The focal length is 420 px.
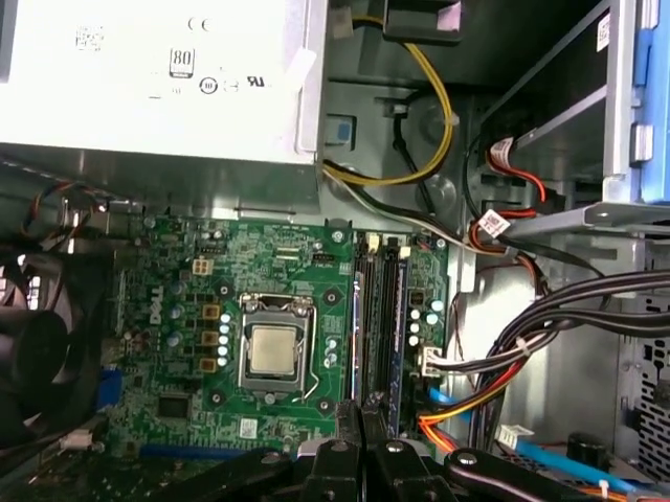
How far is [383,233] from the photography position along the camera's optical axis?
29.4cm

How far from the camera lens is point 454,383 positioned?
303 millimetres

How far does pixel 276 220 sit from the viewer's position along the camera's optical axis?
0.974 feet

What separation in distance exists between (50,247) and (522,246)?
0.267 metres

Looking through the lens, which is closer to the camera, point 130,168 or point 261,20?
point 261,20

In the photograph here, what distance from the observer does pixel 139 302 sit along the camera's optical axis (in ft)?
0.949

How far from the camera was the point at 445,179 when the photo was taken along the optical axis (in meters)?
0.306

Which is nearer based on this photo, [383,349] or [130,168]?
[130,168]

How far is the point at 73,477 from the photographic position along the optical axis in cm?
24.1

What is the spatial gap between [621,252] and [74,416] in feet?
1.079

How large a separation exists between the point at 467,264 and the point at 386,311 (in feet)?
0.227

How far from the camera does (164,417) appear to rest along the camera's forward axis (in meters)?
0.287

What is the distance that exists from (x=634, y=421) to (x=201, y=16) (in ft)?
1.242

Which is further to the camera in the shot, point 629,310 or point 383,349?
point 629,310

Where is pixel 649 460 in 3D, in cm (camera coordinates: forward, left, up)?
(29.3, -22.6, -14.6)

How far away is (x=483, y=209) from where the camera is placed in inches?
11.78

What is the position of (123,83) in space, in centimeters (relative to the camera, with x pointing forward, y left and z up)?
(15.1, 7.7, 6.4)

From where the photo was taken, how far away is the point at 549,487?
0.093 metres

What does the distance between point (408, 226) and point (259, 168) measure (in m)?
0.159

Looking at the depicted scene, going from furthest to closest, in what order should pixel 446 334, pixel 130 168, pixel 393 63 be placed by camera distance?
pixel 446 334
pixel 393 63
pixel 130 168

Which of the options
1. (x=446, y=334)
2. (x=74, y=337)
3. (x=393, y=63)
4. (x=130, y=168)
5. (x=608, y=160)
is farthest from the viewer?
(x=446, y=334)

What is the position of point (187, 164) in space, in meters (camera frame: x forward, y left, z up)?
(0.164, 0.058, 0.037)

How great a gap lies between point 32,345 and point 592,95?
10.39 inches
